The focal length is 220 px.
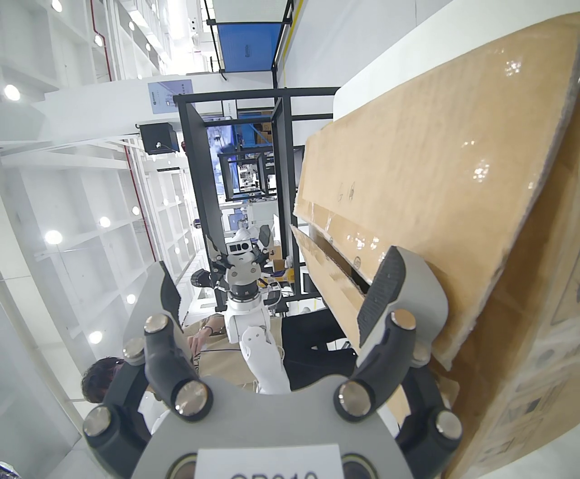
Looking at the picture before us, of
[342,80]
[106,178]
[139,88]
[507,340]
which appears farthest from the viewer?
[106,178]

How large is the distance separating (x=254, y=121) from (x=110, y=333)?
492.9 cm

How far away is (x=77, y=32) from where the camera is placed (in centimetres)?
309.2

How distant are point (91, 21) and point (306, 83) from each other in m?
4.138

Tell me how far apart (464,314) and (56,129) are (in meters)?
4.839

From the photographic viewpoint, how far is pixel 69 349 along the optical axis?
124.90 inches

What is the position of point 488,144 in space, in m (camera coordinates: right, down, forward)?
(0.063, -0.029, 0.061)

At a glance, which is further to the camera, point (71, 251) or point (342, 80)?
point (71, 251)

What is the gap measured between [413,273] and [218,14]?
4088 millimetres

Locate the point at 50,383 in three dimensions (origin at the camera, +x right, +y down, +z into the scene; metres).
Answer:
(-3.482, 2.148, 3.035)

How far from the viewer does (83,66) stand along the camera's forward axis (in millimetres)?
3343

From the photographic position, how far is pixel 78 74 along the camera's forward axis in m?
3.329

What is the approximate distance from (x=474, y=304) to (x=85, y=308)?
204.80 inches

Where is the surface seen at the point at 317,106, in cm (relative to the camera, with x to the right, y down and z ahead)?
(39.4, -146.9, 235.8)

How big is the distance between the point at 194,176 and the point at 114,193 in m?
4.821

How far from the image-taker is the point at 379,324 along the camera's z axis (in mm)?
72

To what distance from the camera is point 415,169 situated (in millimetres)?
91

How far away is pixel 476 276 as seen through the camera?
63mm

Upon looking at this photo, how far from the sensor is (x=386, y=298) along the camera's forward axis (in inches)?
2.96

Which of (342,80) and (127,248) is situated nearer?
(342,80)

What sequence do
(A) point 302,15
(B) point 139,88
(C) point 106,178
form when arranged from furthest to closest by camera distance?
(C) point 106,178 → (B) point 139,88 → (A) point 302,15

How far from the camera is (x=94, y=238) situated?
12.972 ft
